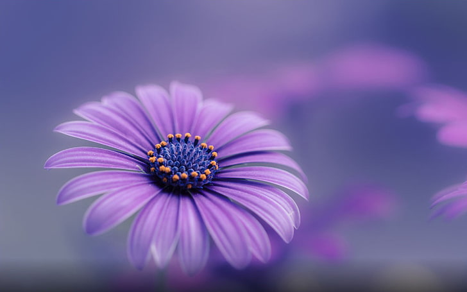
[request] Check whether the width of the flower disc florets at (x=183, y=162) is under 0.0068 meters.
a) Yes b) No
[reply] b) No
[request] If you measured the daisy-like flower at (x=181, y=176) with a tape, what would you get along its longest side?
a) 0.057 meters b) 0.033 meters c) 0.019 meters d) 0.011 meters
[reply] a) 0.057 meters
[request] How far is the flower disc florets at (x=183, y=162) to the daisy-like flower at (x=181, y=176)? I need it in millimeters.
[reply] 9 millimeters.
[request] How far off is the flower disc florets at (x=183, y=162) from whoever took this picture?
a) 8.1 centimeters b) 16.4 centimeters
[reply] b) 16.4 centimeters
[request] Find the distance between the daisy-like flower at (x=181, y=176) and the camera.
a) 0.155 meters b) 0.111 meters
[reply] a) 0.155 meters
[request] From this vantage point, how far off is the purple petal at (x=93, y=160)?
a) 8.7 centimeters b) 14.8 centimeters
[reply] b) 14.8 centimeters
